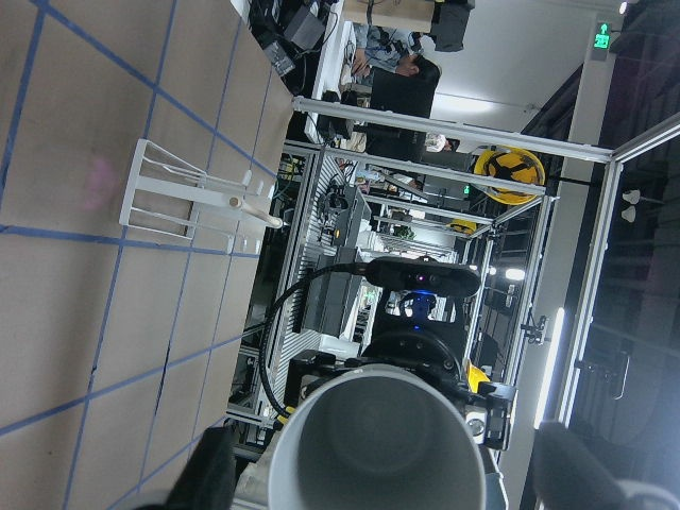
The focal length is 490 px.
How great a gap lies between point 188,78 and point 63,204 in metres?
0.34

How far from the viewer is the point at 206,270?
107.5cm

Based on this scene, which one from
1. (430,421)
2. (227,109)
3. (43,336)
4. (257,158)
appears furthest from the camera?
(257,158)

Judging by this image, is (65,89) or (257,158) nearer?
(65,89)

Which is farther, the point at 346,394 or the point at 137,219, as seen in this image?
the point at 137,219

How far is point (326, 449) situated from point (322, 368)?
7.3 cm

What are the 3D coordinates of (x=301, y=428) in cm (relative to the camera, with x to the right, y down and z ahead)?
(-1.8, 7.2, 20.7)

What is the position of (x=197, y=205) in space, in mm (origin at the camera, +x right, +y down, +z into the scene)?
(-282, -99, 953)

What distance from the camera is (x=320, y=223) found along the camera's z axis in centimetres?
221.7

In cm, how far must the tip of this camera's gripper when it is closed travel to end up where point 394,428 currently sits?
8.0

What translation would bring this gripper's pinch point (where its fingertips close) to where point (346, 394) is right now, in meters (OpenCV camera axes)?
(-0.011, 0.007, 0.071)

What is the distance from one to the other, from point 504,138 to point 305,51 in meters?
0.60

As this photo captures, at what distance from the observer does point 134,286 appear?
0.80 meters

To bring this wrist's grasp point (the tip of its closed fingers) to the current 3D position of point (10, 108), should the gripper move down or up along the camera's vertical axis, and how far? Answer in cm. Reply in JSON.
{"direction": "up", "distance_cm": 20.7}

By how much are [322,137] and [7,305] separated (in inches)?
67.59

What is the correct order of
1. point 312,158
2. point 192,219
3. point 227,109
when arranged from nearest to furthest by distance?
1. point 192,219
2. point 227,109
3. point 312,158

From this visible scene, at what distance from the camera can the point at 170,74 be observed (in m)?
0.77

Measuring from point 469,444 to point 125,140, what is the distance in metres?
0.66

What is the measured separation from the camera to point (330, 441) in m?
0.24

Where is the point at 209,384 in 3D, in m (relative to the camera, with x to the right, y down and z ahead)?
(-0.337, 0.322, 1.248)

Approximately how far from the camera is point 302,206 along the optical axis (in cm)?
202.2

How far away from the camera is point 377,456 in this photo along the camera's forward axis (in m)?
0.24

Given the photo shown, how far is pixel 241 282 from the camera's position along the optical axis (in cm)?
133.3

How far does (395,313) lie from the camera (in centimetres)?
37.5

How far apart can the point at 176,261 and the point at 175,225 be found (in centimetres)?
7.6

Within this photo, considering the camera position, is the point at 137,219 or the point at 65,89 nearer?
the point at 65,89

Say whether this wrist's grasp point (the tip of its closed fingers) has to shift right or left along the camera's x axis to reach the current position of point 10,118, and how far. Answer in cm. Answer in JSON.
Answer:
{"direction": "left", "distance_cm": 34.9}
